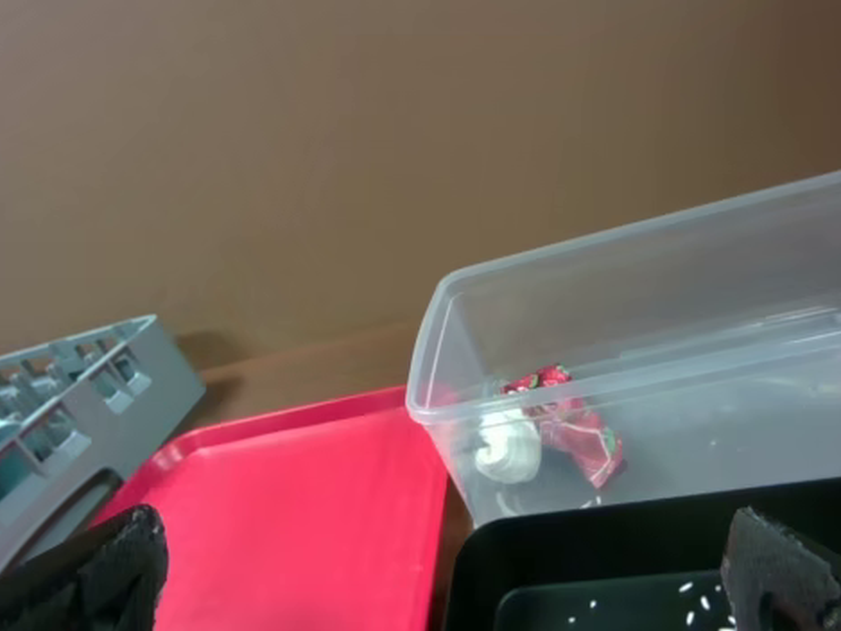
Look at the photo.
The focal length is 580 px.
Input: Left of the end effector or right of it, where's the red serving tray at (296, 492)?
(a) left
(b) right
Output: a
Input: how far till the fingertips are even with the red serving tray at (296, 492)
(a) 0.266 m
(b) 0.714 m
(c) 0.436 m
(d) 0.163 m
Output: a
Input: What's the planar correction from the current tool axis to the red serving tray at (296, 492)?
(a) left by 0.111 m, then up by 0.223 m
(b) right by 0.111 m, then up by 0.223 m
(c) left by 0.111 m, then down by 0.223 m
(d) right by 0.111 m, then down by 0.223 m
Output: c
